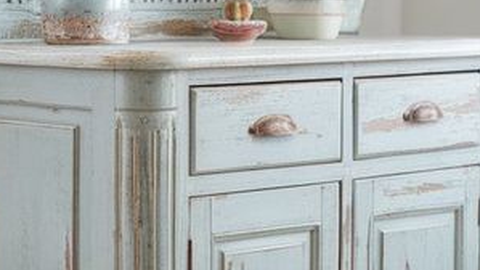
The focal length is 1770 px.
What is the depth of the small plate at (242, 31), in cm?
333.4
